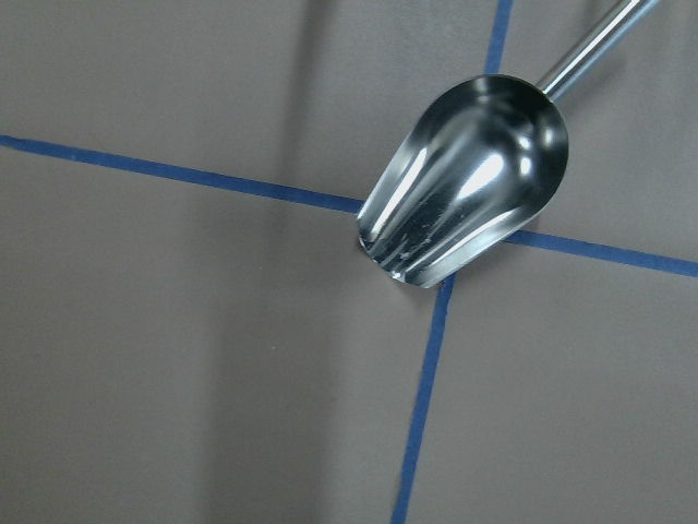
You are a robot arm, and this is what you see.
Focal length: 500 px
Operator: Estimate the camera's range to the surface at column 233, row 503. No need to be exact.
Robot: The z-distance from the camera to the surface at column 233, row 503 is 37cm.
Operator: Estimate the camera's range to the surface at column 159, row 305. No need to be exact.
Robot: The z-distance from the camera to the surface at column 159, row 305 is 37cm.
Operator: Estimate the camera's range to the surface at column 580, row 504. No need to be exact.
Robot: The z-distance from the camera to the surface at column 580, row 504 is 35cm.
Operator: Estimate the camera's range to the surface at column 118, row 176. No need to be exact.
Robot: The z-distance from the camera to the surface at column 118, row 176 is 37cm.
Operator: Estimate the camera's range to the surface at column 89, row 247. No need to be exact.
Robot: The z-distance from the camera to the surface at column 89, row 247 is 37cm.
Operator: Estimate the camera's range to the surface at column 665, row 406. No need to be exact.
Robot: The z-distance from the camera to the surface at column 665, row 406 is 35cm.
